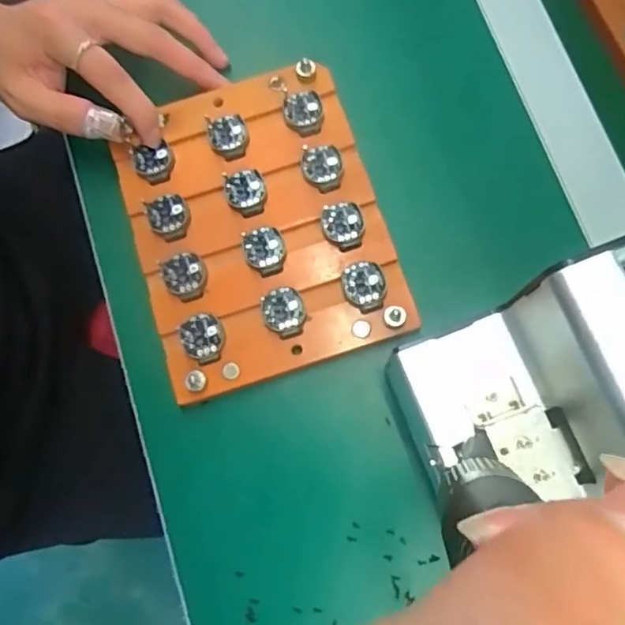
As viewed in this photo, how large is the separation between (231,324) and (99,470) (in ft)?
0.730

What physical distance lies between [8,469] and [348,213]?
1.109ft

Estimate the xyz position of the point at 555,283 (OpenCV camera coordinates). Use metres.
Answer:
(0.089, -0.011, 0.211)

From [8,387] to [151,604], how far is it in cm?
66.0

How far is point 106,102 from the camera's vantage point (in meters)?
0.349

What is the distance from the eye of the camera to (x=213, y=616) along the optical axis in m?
0.325

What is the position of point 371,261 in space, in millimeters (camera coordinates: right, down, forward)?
(35, -30, 345)

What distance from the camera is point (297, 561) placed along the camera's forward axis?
328 mm

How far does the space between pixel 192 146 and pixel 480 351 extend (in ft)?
0.721

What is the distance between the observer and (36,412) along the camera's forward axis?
0.475 meters

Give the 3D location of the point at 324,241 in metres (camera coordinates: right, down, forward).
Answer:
(0.007, -0.043, 0.351)

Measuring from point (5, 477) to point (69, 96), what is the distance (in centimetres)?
29.8

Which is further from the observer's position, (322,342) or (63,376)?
(63,376)

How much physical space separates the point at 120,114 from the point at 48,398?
0.828 ft

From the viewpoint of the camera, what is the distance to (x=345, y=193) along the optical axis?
356 millimetres

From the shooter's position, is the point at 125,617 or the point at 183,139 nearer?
the point at 183,139

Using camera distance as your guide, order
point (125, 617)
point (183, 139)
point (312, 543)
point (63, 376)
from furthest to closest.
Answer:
point (125, 617) > point (63, 376) > point (183, 139) > point (312, 543)

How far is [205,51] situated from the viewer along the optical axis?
385 mm

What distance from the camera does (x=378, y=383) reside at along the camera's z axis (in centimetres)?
34.6

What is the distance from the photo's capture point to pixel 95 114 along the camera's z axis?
346 mm

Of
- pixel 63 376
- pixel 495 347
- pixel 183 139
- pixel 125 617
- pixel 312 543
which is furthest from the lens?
pixel 125 617

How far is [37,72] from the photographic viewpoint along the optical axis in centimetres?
34.5

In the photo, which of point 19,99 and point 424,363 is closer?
point 424,363
